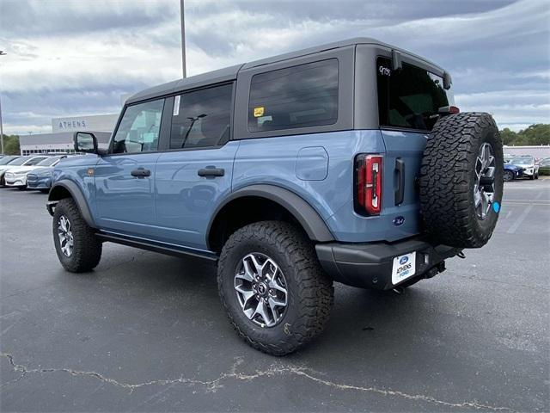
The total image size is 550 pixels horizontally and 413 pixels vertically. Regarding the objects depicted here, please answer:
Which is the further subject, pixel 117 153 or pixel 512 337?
pixel 117 153

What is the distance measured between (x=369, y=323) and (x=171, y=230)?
6.19 ft

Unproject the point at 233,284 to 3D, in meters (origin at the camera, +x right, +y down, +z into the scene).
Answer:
(-0.31, 0.59, 3.12)

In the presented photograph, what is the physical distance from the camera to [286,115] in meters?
2.94

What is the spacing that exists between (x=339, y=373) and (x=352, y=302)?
131 cm

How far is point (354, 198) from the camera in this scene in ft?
8.25

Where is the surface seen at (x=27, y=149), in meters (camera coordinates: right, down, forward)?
(-39.35, -9.07, 65.88)

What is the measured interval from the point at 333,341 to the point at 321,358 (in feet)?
0.95

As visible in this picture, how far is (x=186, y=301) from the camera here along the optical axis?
4.04m

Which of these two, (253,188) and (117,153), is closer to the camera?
(253,188)

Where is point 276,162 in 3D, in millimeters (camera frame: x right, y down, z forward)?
(9, -303, 2846)

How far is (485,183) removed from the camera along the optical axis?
3020 millimetres

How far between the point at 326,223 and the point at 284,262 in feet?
1.29

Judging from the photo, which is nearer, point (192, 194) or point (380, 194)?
point (380, 194)

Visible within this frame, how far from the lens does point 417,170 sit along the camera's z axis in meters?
2.84

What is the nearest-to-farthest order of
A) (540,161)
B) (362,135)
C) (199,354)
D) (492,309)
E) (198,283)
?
(362,135) < (199,354) < (492,309) < (198,283) < (540,161)

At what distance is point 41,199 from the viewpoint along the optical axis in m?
14.7

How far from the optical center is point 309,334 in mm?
2715

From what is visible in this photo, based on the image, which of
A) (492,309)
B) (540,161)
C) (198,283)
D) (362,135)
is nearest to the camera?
(362,135)

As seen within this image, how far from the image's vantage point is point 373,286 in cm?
259

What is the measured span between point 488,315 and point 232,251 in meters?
2.30

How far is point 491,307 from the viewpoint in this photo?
376 centimetres

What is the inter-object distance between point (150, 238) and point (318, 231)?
205cm
